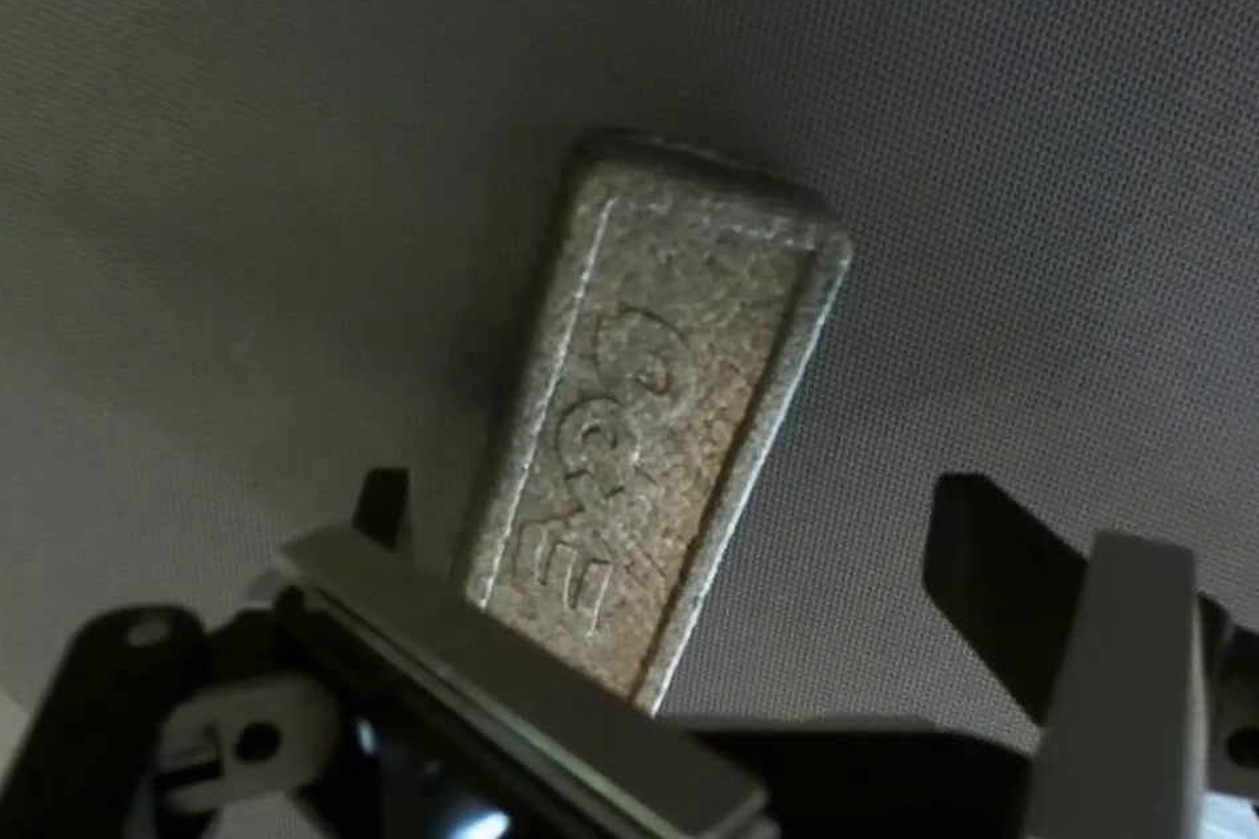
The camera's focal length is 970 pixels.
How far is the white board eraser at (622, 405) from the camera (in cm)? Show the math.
Physical size ≈ 4.9 cm
Edge pixels: (524, 363), (763, 466)
Size in pixels = √((763 - 524)² + (466 - 363)²) = 260 px
Distance = focal length × physical size / size in pixels = 970 × 4.9 / 260 = 18.3 cm
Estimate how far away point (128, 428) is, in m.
0.223
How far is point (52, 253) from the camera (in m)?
0.202
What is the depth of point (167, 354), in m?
0.213
